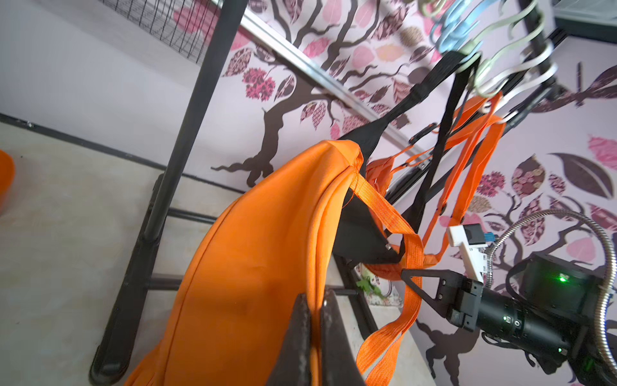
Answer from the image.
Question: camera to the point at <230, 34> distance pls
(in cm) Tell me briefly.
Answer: The point at <230, 34> sits about 24.6 cm away.

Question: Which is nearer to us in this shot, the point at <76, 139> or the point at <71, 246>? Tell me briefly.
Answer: The point at <71, 246> is the nearer one.

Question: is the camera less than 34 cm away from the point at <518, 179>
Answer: nope

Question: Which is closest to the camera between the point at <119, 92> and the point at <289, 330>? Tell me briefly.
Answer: That would be the point at <289, 330>.

